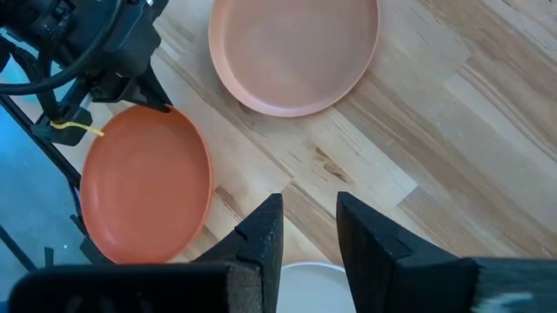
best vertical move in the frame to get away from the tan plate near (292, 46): down
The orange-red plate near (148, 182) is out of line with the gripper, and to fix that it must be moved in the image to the right.
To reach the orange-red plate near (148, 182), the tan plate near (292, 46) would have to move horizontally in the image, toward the left.
